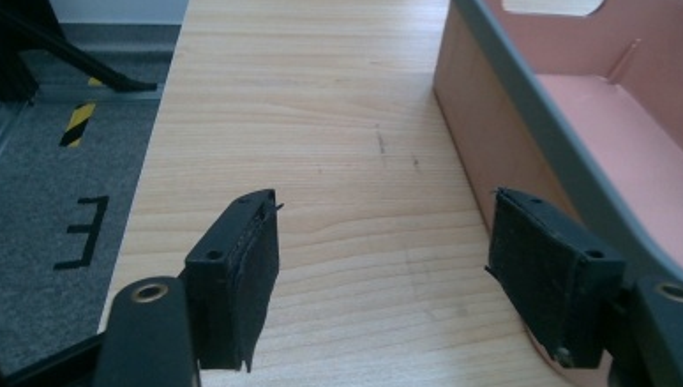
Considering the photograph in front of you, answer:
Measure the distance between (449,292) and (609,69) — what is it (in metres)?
0.273

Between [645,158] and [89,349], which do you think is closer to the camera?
[89,349]

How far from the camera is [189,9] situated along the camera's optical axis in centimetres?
36.3

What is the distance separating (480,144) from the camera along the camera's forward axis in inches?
8.70

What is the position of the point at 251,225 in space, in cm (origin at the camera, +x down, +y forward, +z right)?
(0.7, 8.3, -1.9)

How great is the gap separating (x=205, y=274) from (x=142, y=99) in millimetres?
1245

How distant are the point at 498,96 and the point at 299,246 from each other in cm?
13.0

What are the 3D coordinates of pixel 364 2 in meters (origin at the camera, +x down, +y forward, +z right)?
(-0.201, 0.403, 0.024)

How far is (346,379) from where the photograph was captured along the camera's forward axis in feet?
0.536

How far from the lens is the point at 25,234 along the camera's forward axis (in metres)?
0.827

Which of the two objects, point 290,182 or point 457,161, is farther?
point 457,161

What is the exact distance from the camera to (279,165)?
0.791ft

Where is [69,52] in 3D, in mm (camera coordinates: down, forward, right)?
(-391, 1061, -751)

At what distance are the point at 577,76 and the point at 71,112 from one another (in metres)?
1.231

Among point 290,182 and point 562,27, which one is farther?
point 562,27

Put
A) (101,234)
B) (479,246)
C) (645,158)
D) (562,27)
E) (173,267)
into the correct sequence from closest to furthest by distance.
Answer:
(173,267) < (479,246) < (645,158) < (562,27) < (101,234)

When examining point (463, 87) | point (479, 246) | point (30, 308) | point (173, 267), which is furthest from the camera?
point (30, 308)

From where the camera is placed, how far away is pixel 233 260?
72mm

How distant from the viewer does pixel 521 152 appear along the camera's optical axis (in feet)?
0.585

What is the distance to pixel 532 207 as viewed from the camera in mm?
87

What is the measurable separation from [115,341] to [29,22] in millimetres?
1301

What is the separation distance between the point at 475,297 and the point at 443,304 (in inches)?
0.71

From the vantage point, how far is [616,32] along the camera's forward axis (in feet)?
1.001
